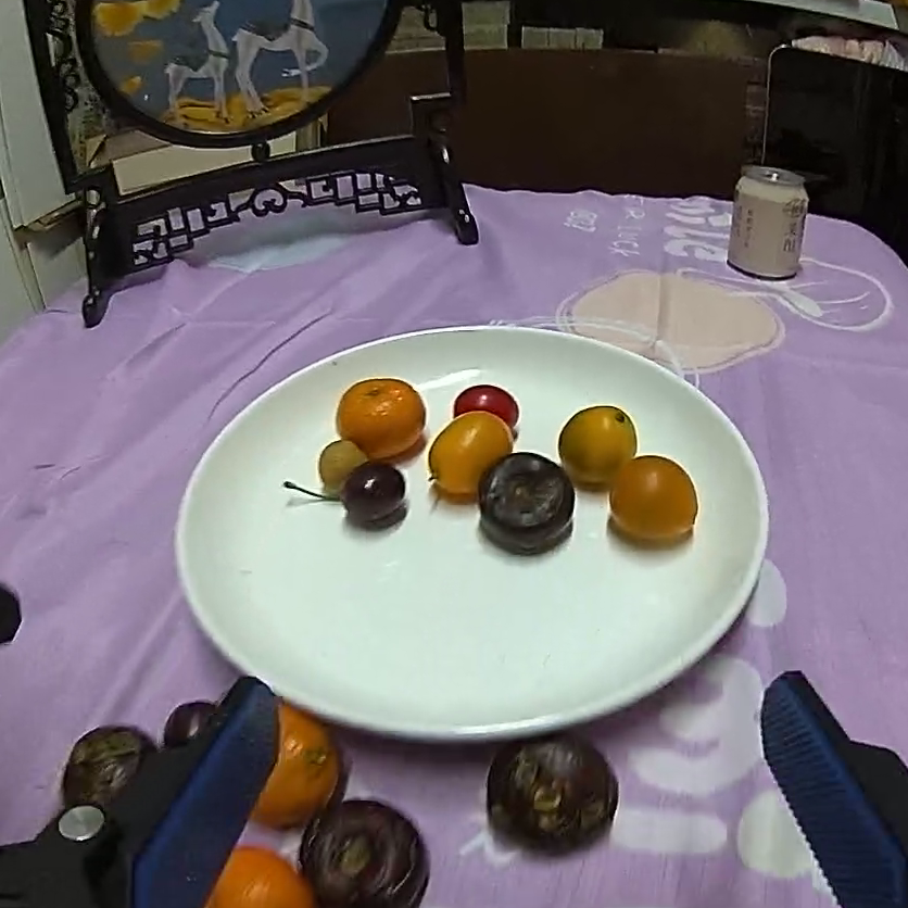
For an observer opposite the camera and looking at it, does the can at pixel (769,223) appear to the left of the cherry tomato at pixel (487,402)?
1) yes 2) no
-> 1
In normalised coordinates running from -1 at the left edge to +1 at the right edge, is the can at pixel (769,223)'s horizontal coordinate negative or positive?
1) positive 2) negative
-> 1
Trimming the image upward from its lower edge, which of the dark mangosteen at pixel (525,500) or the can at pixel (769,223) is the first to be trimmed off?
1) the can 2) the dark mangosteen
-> 2
